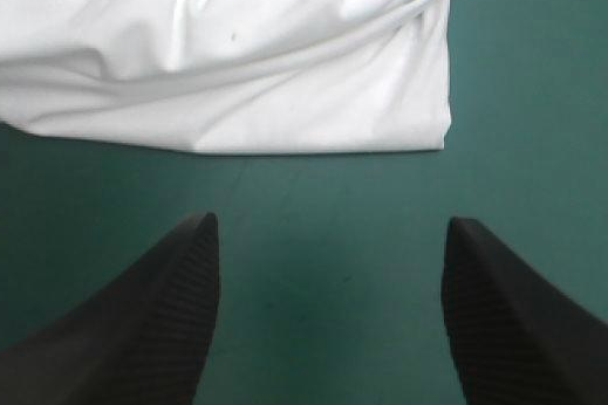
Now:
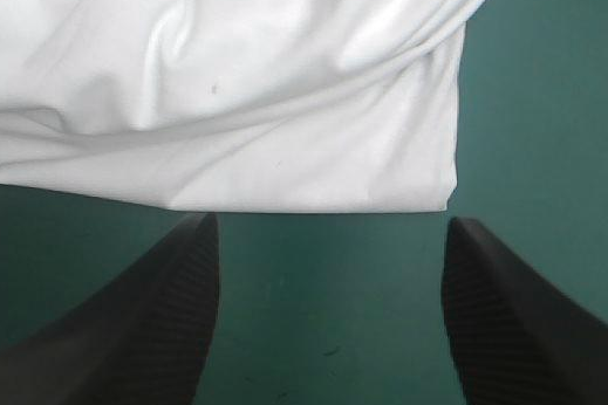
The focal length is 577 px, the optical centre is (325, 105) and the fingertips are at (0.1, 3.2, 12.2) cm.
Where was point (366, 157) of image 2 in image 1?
[369, 101]
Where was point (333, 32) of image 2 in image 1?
out of view
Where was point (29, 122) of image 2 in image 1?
[71, 73]
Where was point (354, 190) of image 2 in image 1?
[359, 129]
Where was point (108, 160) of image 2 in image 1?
[139, 111]
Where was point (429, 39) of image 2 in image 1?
out of view
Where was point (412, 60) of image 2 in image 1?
[405, 19]
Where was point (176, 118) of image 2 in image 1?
[201, 61]
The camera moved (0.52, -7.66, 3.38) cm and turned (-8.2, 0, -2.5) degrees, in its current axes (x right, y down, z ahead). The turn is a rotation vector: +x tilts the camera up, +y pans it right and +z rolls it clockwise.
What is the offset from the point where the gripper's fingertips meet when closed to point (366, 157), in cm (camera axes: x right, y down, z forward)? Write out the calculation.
In image 1: (369, 101)
Lens distortion: small
Corrected for the turn = (369, 101) rotated by (8.2, 0, 2.5) degrees = (371, 20)
Disparity in y = 20 - 157 = -137 px
Pixels from centre = 20 - 105 = -85 px
Depth = (focal length * move down - pixels from centre * move ahead) / disparity = (577 * (-7.66) - (-85) * 3.38) / (-137) = (-4419.82 - (-287.3)) / (-137) = -4132.52 / (-137) = 30.2 cm
Right of the camera = (x - centre x) * depth / focal length = (366 - 325) * 30.2 / 577 = 2.1 cm
Down from the camera = (y - centre y) * depth / focal length = (157 - 105) * 30.2 / 577 = 2.7 cm
Offset = (right, down, depth) - fingertips = (2.1, 2.7, 30.2) - (0.1, 3.2, 12.2) = (2.0, -0.5, 18.0) cm
Between the fingers? no
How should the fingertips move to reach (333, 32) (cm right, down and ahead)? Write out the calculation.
In image 1: out of view, so can't triangulate
Depth: about 27.5 cm
Right of the camera = (x - centre x) * depth / focal length = (333 - 325) * 27.5 / 577 = 0.4 cm
Down from the camera = (y - centre y) * depth / focal length = (32 - 105) * 27.5 / 577 = -3.5 cm
Offset = (right, down, depth) - fingertips = (0.4, -3.5, 27.5) - (0.1, 3.2, 12.2) = (0.3, -6.7, 15.3) cm
Between the fingers? no
